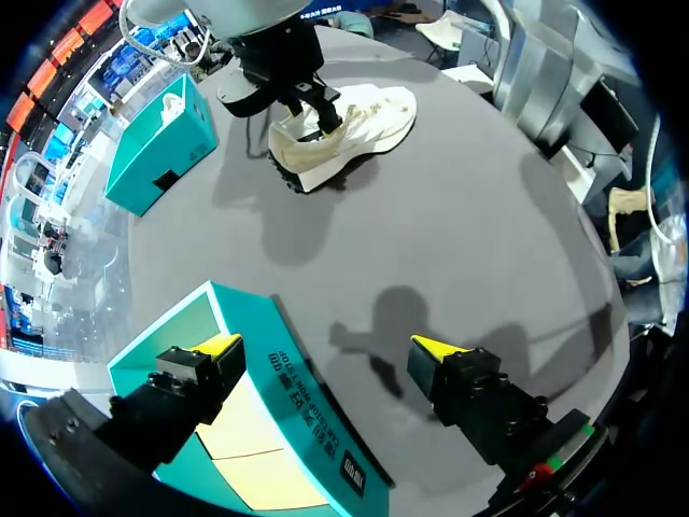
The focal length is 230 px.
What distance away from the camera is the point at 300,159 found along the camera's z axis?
0.299 m

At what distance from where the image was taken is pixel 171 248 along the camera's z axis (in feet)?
1.275

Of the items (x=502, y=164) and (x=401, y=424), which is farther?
(x=502, y=164)

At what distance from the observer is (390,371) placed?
26.9 centimetres

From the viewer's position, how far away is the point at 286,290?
0.323m

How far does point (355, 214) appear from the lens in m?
0.336

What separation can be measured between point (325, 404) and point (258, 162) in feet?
1.414

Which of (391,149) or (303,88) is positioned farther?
(391,149)

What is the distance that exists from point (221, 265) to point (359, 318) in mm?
243

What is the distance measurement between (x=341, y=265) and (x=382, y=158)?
19.5cm

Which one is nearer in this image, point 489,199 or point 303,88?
point 303,88

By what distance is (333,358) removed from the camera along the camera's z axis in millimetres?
286

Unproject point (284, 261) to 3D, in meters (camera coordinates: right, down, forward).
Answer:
(-0.079, 0.005, 0.335)

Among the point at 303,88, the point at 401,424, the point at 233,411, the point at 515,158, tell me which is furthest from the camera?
the point at 515,158

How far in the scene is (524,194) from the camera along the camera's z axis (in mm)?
294

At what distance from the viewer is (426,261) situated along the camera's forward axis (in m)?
0.300

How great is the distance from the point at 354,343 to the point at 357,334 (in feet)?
0.041

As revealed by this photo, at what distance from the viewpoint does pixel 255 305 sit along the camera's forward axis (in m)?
0.260

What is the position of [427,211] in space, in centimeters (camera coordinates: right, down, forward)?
(13.5, -6.9, 31.8)

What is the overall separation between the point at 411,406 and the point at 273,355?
196 millimetres

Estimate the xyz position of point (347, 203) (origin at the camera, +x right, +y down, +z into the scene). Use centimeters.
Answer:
(1.5, -8.4, 34.3)

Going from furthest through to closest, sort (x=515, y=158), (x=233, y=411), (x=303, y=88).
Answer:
(x=515, y=158)
(x=233, y=411)
(x=303, y=88)

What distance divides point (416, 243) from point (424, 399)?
219 mm
